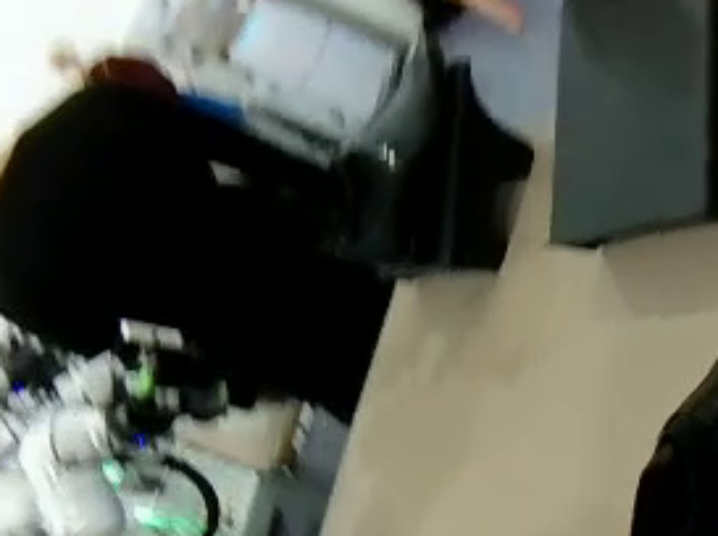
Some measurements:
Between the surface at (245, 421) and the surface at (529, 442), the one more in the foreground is the surface at (529, 442).
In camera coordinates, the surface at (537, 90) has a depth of 345.8 cm.
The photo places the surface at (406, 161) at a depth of 103.7 cm.
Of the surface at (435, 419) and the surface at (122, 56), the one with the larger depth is the surface at (122, 56).
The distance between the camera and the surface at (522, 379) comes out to 91.5 cm.
